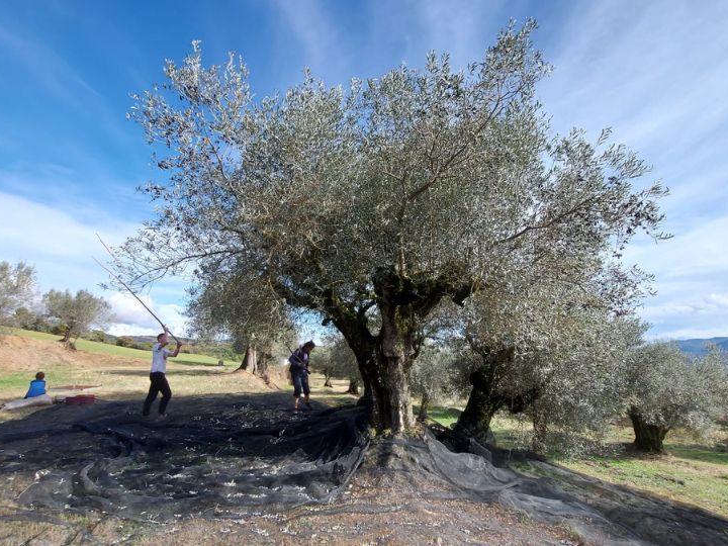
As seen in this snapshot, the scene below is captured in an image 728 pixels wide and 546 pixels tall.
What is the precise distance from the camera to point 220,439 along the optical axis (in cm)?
1114

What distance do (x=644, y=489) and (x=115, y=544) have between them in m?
16.4

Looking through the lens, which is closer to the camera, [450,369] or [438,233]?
[438,233]

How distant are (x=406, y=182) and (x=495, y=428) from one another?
69.9ft

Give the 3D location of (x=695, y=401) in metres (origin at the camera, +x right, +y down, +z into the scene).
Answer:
(15.69, 6.10, 22.59)

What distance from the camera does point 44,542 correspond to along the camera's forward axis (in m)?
5.23

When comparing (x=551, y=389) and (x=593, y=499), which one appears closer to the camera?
(x=593, y=499)

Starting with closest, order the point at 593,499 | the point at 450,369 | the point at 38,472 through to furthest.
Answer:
the point at 38,472 → the point at 593,499 → the point at 450,369

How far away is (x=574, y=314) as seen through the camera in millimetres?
10298

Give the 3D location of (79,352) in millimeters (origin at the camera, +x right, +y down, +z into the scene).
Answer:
(-24983, 6944, 41383)

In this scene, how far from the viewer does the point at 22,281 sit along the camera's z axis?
111 ft

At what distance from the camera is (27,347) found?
35.8 meters

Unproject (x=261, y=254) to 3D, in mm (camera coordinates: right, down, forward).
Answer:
(-2063, -381, 9506)

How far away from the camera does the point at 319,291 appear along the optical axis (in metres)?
10.0

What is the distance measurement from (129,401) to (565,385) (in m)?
13.8

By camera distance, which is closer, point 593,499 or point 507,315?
point 507,315

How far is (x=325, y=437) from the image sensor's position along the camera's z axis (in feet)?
33.9

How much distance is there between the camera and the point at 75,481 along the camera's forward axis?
23.6ft

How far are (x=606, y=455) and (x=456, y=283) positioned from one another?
1386 cm

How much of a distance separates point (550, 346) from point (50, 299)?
48.1 metres

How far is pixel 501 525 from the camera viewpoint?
6.59 meters

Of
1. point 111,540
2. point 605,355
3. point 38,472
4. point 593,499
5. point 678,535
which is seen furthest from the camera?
point 605,355

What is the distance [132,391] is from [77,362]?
22000 millimetres
